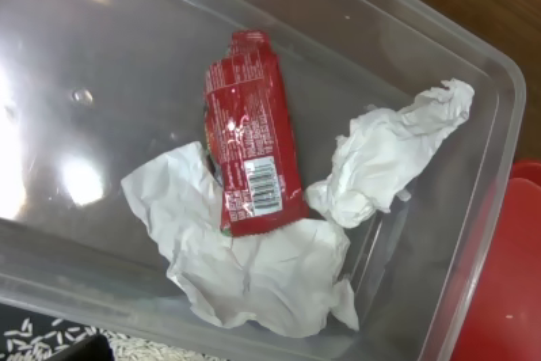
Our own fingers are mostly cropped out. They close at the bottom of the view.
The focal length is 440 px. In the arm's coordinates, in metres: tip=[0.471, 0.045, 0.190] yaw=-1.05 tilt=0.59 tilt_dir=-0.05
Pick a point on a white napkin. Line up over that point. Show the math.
White napkin: pixel (259, 277)
Going straight down, the gripper lands at: (230, 271)
Gap right in the picture: about 0.018 m
Gap up in the picture: about -0.006 m
Picture right, in the arm's axes = (cos(yaw), sin(yaw)) = (cos(-1.05), sin(-1.05)) = (0.498, -0.867)
Picture up, in the arm's axes = (-sin(yaw), cos(yaw)) = (0.867, 0.498)
Move = gap right * picture right + gap up * picture up = 0.018 * (0.498, -0.867) + (-0.006) * (0.867, 0.498) = (0.004, -0.019) m
Target = tip + move = (0.471, 0.045) + (0.004, -0.019) = (0.475, 0.026) m
Distance to move = sqrt(0.004^2 + (-0.019)^2) = 0.019 m
Lined up before moving (within 0.02 m)? 0.019 < 0.02, so yes
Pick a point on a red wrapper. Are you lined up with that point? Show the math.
Red wrapper: pixel (247, 126)
Going straight down, the gripper lands at: (230, 271)
Gap right in the picture: about 0.007 m
Gap up in the picture: about 0.081 m
Picture right, in the arm's axes = (cos(yaw), sin(yaw)) = (cos(-1.05), sin(-1.05)) = (0.498, -0.867)
Picture up, in the arm's axes = (-sin(yaw), cos(yaw)) = (0.867, 0.498)
Move = gap right * picture right + gap up * picture up = 0.007 * (0.498, -0.867) + 0.081 * (0.867, 0.498) = (0.074, 0.034) m
Target = tip + move = (0.471, 0.045) + (0.074, 0.034) = (0.545, 0.079) m
Distance to move = sqrt(0.074^2 + 0.034^2) = 0.081 m
Lined up (within 0.02 m)? 0.081 >= 0.02, so no
